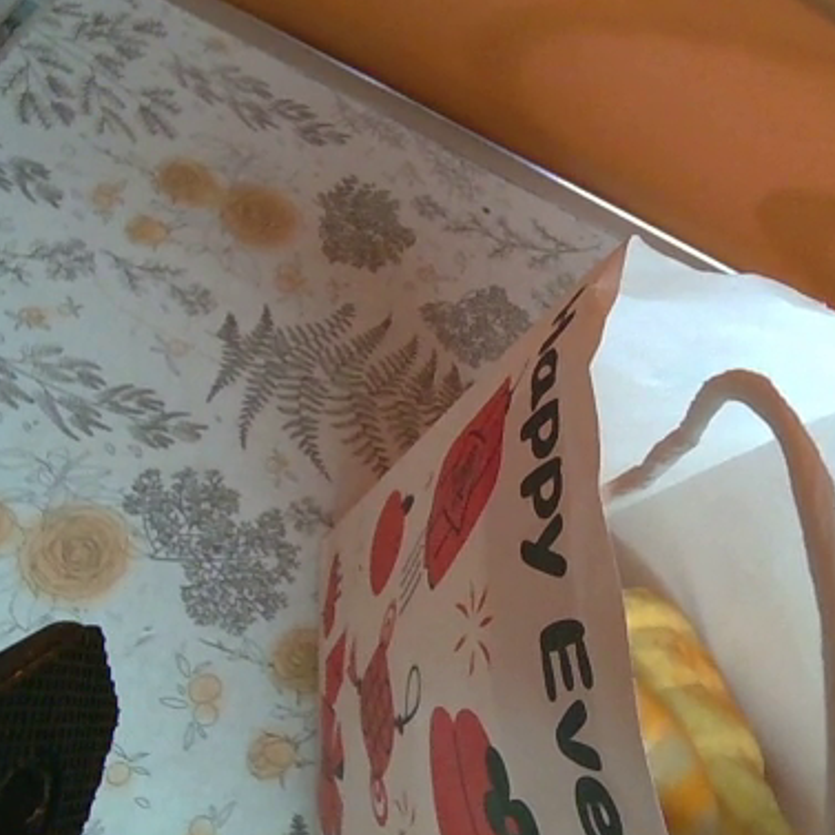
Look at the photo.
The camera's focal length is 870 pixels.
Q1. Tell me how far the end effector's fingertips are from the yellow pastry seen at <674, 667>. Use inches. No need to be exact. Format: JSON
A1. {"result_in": 9}

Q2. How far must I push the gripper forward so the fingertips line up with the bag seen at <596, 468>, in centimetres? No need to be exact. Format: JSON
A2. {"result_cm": 6}

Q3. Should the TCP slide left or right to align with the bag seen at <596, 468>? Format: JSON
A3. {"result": "right"}

